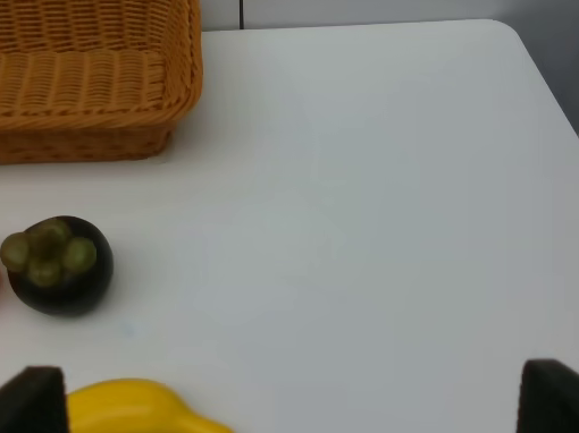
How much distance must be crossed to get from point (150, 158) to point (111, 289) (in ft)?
0.431

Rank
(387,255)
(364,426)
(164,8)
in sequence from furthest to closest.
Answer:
(164,8) > (387,255) > (364,426)

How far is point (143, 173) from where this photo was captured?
0.534m

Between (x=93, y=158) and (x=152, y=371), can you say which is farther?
(x=93, y=158)

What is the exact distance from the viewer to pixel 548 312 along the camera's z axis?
456 mm

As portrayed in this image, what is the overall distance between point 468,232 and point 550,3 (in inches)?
12.81

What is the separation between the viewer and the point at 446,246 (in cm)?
49.4

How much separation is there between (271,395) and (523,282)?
19.2cm

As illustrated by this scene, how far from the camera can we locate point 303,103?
60.4cm

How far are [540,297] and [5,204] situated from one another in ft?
1.265

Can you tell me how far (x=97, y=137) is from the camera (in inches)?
19.67

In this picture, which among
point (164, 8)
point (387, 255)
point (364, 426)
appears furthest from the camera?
point (164, 8)

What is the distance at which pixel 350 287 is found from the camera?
0.465 metres

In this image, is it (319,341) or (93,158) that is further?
(93,158)

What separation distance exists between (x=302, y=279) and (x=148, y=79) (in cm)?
25.1

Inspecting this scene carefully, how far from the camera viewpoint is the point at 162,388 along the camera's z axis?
384mm

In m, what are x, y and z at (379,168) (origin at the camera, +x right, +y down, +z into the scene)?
(0.072, -0.038, 0.548)

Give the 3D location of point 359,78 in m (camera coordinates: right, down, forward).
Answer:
(0.064, -0.126, 0.632)

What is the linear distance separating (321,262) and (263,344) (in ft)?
0.256

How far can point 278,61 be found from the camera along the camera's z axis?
2.122 feet

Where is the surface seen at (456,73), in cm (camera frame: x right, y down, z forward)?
(15.5, -13.3, 64.3)

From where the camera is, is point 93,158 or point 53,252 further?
point 93,158

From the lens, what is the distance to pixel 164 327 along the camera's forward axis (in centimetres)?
43.8
